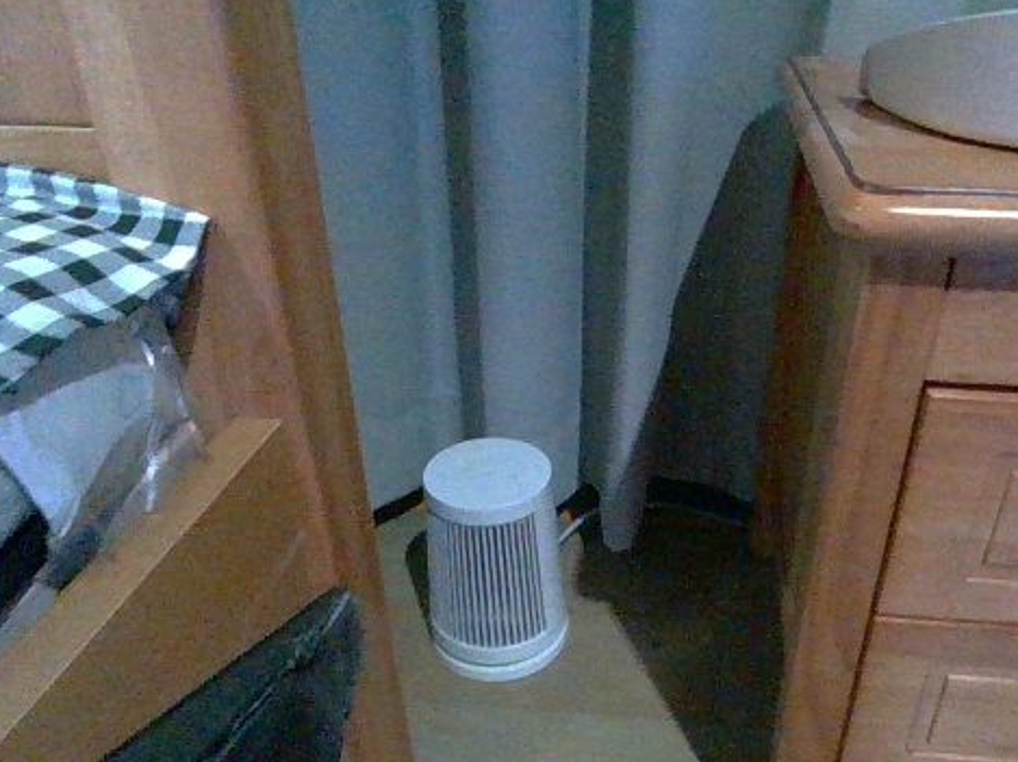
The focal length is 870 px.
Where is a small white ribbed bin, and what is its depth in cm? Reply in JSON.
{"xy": [493, 561], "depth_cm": 72.8}
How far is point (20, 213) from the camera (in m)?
0.302
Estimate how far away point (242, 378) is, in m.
0.368
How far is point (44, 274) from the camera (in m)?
0.273
